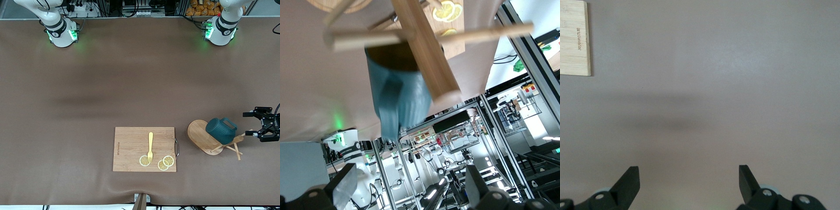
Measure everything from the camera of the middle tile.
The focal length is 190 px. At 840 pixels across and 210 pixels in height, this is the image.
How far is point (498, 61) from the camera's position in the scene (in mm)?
1027

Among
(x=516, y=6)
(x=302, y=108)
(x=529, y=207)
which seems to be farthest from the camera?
(x=302, y=108)

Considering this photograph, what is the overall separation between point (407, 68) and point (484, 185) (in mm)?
112

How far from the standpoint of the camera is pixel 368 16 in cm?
41.5

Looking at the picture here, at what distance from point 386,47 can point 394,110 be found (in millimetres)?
60

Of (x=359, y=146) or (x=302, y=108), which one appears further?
(x=359, y=146)

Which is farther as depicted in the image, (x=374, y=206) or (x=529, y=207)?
(x=374, y=206)

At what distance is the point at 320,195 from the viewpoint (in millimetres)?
104

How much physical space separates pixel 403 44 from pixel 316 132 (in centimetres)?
103.4

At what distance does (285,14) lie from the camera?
34.2 cm

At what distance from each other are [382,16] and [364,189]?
0.976 metres

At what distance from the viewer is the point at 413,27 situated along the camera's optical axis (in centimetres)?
15.4

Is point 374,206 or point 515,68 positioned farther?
point 515,68

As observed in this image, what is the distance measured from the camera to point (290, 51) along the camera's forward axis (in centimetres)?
42.6

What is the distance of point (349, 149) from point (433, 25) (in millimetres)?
944

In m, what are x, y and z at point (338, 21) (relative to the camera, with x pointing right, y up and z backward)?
(-0.175, 0.180, -0.399)

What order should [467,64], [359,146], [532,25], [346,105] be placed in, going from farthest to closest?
[359,146] → [467,64] → [346,105] → [532,25]

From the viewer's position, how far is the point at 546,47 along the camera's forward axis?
1124 millimetres

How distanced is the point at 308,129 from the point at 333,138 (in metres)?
0.238

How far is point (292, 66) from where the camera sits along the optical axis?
0.472m

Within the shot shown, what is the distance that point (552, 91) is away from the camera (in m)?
0.469

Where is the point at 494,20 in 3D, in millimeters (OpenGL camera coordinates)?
(247, 281, -602)

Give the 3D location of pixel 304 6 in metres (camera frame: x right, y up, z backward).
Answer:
(-0.213, 0.181, -0.340)
